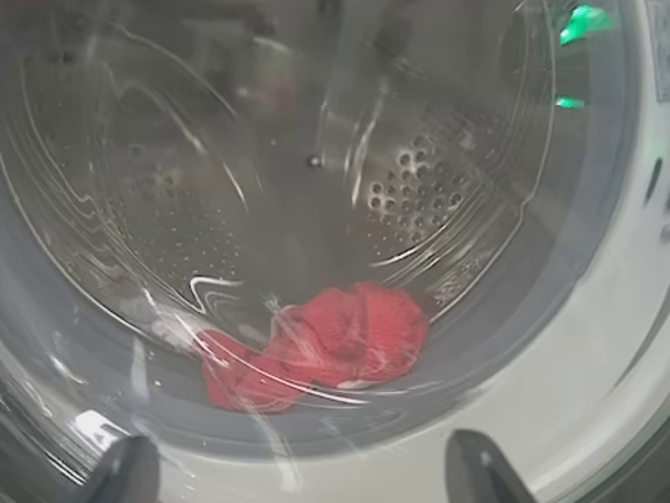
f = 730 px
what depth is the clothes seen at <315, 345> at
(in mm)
410 millimeters

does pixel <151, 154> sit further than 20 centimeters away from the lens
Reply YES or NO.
YES

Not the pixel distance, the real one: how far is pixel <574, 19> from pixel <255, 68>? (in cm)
14.5 centimeters

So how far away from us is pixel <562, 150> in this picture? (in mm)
357 millimeters

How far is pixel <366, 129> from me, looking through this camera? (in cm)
37.9 centimeters

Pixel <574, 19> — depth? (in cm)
33.3 centimeters

